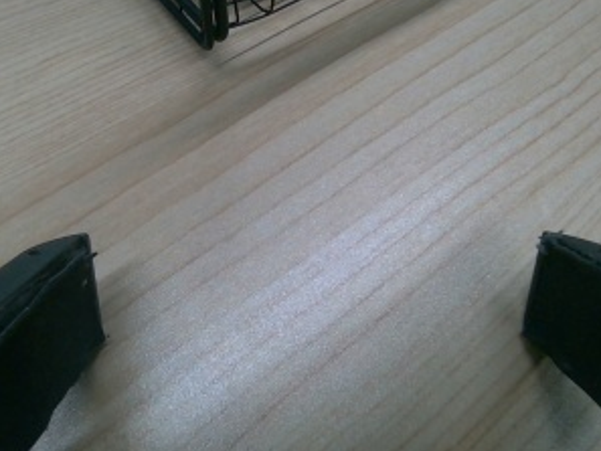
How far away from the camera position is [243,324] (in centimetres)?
9.6

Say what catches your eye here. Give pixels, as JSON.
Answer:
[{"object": "wire basket", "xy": [227, 7]}]

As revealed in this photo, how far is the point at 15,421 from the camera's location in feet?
0.195

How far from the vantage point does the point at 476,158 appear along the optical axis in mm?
120

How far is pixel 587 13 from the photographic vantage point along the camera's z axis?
148 mm

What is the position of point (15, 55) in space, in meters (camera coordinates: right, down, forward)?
(-0.087, -0.052, 0.127)

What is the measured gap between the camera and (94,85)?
12.4cm

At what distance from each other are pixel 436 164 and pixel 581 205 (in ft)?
0.120

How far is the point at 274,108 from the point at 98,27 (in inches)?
2.57

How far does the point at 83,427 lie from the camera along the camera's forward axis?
0.085 metres

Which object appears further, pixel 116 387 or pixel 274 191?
pixel 274 191

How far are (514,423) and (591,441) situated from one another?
15 mm

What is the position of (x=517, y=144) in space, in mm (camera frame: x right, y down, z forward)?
(58, -22, 123)

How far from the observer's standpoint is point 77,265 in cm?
7.3

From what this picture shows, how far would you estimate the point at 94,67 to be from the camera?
0.416 feet

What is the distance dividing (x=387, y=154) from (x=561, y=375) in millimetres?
64

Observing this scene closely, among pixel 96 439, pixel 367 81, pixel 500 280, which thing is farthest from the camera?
pixel 367 81

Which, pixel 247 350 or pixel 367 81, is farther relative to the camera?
pixel 367 81
